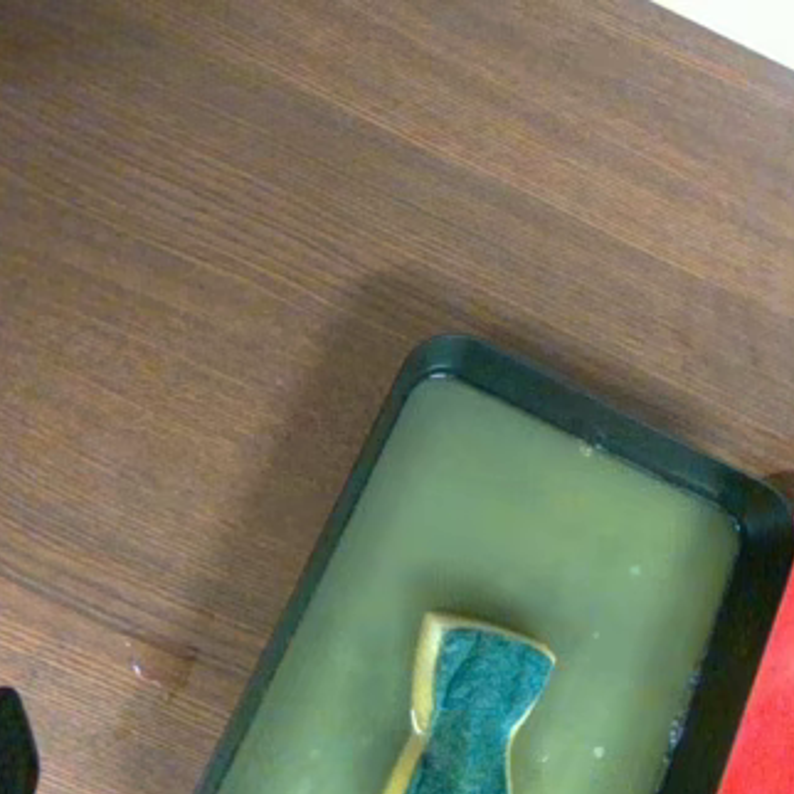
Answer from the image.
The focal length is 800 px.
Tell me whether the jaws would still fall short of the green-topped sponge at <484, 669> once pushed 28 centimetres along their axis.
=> No
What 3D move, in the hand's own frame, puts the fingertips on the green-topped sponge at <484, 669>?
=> Right: 0.9 inches, down: 6.1 inches, forward: 7.2 inches
